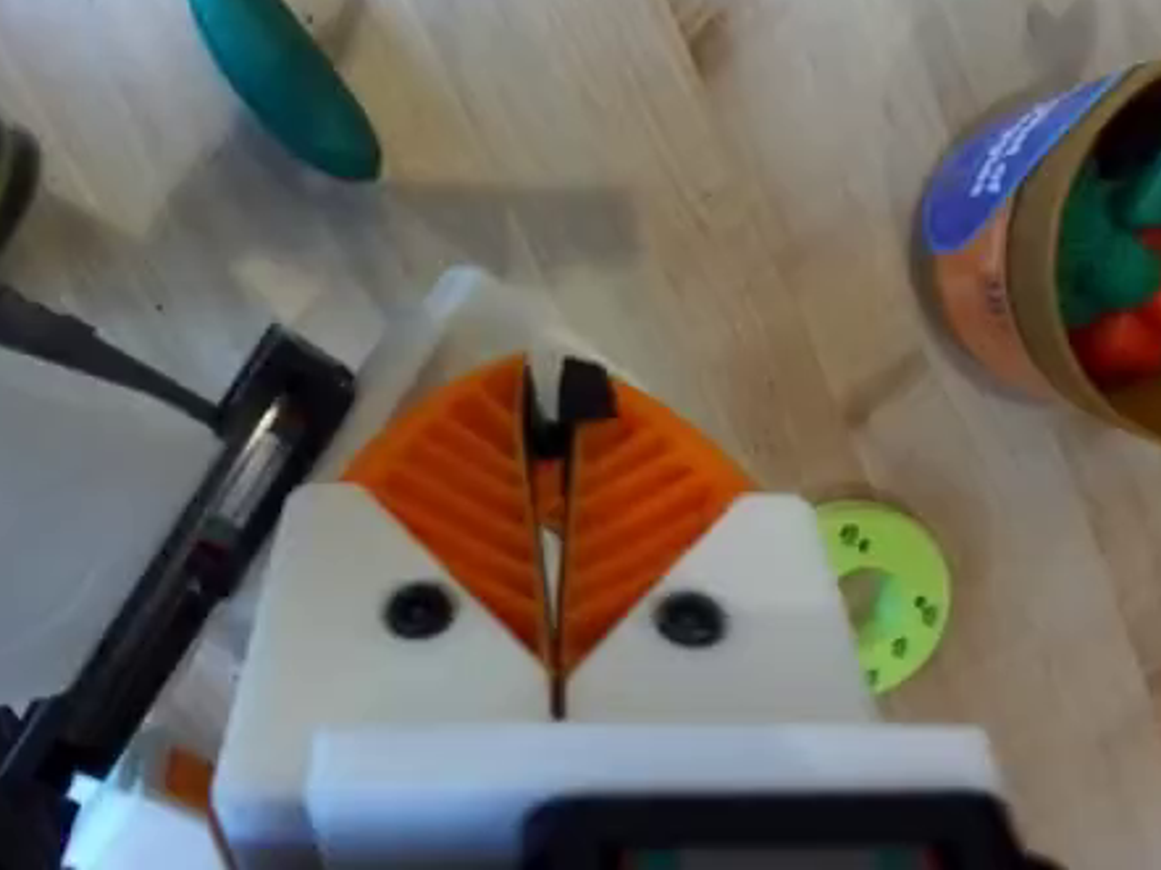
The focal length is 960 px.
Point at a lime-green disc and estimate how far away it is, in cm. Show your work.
Location: (886, 595)
Endpoints: (868, 500), (921, 668)
Size in the image = sqrt((921 - 868)^2 + (668 - 500)^2) = 176 px
Physical size ≈ 8.1 cm
Depth = focal length * physical size / size in the image = 960 * 8.1 / 176 = 44.2 cm
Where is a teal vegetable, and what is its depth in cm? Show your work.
Location: (279, 64)
Endpoints: (243, 99), (316, 44)
Size in the image = sqrt((316 - 243)^2 + (99 - 44)^2) = 91 px
Physical size ≈ 3.3 cm
Depth = focal length * physical size / size in the image = 960 * 3.3 / 91 = 34.8 cm
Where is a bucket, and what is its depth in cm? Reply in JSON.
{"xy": [954, 293], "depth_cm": 38.4}
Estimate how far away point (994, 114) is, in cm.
41.8
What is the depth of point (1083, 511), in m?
0.458
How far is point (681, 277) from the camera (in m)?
0.402
